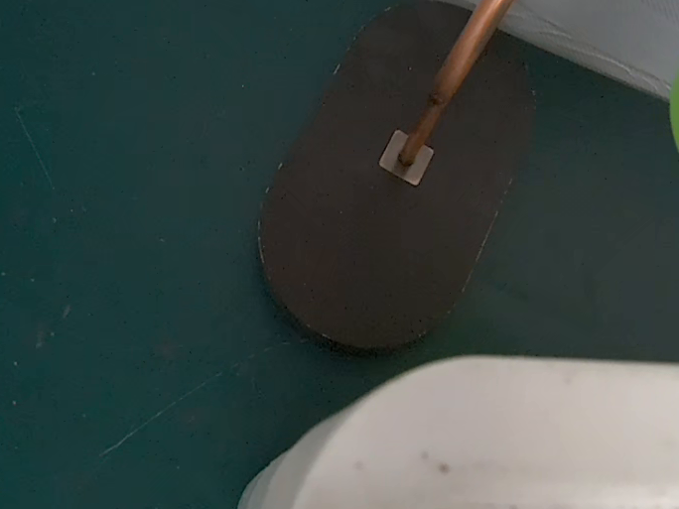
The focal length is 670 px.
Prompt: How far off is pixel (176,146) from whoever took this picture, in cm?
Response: Its depth is about 38.2 cm.

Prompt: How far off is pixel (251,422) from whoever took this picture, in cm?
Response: Its depth is about 34.1 cm.

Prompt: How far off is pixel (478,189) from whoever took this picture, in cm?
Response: Its depth is about 38.0 cm.

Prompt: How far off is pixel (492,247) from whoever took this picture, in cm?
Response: Its depth is about 39.1 cm.

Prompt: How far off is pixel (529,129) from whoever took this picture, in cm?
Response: Its depth is about 39.7 cm.

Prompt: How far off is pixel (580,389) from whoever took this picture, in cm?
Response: Its depth is about 8.9 cm.

